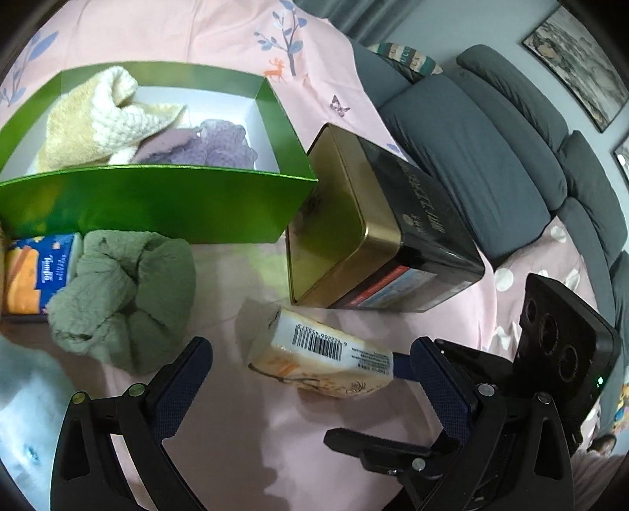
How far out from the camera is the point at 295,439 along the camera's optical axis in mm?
123

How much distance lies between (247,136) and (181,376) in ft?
0.880

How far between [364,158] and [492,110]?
868mm

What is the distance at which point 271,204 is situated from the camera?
0.487 feet

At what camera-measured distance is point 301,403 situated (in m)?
0.139

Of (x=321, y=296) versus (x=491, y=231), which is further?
(x=491, y=231)

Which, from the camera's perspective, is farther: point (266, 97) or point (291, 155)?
point (266, 97)

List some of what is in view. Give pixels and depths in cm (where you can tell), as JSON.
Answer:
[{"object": "green box", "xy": [157, 204], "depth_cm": 11.2}, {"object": "pale blue plush", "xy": [28, 393]}, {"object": "crumpled green cloth", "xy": [122, 295], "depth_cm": 9.3}, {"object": "grey sofa", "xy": [491, 157], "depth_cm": 54.8}, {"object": "cream knit cloth", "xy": [98, 118]}, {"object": "barcode", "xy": [317, 342], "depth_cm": 11.1}]

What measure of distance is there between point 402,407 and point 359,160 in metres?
0.197

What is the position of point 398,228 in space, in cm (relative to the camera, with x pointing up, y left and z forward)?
(2.2, -4.7, 12.4)

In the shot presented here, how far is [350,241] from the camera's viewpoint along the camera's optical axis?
0.399 feet

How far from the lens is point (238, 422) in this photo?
4.54 inches

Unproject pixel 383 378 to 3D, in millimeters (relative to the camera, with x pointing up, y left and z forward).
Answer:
(-59, -38, 117)

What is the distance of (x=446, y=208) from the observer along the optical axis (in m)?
0.182

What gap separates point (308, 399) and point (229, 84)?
31.9cm

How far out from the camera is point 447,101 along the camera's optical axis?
57.6 cm

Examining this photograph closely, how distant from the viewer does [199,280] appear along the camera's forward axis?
0.487 ft

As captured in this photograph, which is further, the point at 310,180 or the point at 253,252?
the point at 253,252
